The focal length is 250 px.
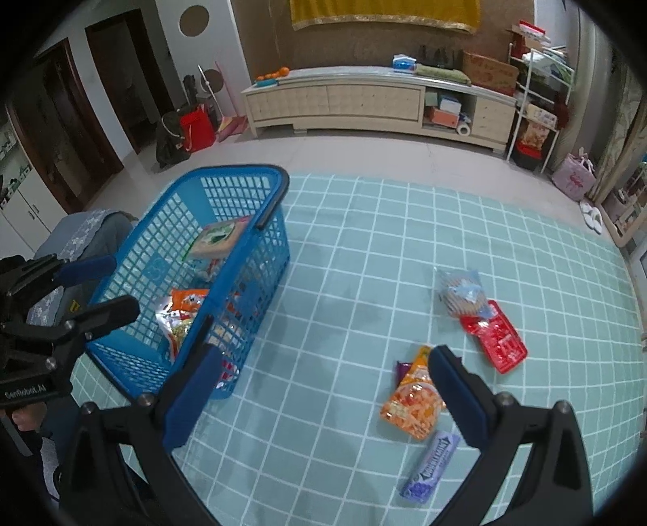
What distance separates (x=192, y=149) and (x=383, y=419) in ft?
6.708

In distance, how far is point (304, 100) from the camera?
1218 millimetres

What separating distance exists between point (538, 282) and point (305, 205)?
386 millimetres

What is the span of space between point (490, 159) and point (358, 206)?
134.7 cm

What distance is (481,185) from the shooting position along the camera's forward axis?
1.017 m

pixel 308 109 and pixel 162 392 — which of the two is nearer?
pixel 162 392

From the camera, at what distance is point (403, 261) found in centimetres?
31.1

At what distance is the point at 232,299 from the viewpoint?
19.7 centimetres

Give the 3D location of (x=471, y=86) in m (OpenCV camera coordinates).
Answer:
(0.805, -1.028, 0.881)

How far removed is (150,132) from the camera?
7.921 feet

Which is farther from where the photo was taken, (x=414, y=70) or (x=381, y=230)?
(x=414, y=70)

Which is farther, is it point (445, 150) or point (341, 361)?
point (445, 150)

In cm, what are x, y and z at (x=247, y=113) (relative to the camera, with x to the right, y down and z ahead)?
(-51.5, -107.2, 134.5)

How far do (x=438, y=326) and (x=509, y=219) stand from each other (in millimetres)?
254

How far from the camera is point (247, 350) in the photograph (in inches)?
10.27

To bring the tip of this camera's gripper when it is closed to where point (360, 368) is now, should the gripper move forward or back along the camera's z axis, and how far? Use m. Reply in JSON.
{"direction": "forward", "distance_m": 0.116}

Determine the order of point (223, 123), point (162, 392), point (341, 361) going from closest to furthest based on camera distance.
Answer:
point (162, 392) → point (341, 361) → point (223, 123)

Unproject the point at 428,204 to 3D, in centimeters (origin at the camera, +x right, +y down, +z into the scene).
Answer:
(16.5, -11.2, 36.2)

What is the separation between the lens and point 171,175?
1.449 m

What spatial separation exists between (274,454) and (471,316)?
0.264m

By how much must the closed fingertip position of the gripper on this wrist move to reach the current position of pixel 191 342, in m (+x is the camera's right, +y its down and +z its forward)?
(-0.092, 0.010, 0.018)

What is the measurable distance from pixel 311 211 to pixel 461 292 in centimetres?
24.8

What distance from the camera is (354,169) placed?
45.35 inches

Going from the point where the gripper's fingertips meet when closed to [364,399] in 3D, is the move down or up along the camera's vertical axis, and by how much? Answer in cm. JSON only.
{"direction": "down", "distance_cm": 9.1}

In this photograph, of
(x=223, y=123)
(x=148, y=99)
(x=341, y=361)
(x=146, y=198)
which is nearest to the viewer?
(x=341, y=361)

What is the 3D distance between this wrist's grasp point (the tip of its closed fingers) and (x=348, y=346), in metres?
0.140

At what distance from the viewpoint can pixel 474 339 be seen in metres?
0.242
